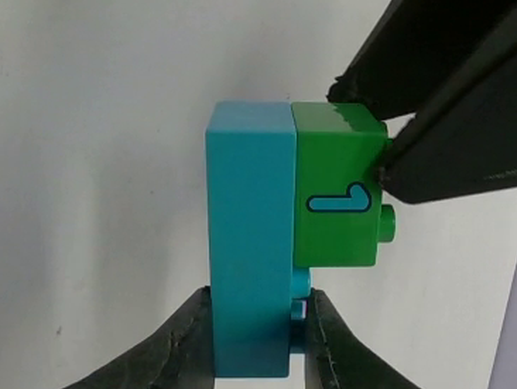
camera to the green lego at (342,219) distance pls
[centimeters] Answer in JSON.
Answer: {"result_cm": 12.2}
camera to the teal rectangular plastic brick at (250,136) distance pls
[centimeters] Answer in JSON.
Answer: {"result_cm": 11.3}
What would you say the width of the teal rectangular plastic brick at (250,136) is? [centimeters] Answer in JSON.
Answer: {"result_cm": 1.8}
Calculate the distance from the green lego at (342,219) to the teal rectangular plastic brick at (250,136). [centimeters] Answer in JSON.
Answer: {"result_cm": 2.7}
